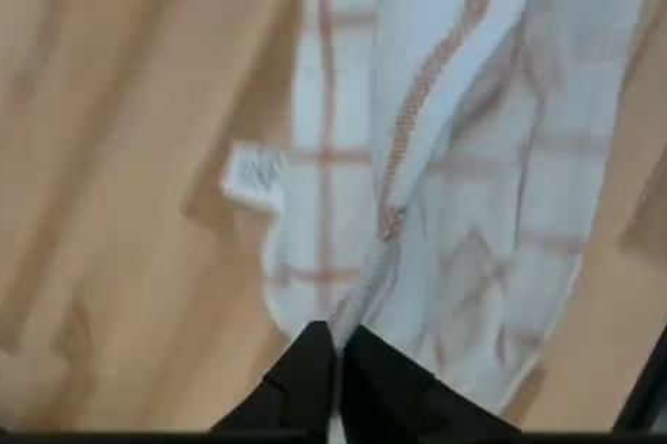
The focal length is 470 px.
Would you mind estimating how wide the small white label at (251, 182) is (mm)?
40 millimetres.
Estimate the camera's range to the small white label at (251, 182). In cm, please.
31.9 centimetres.
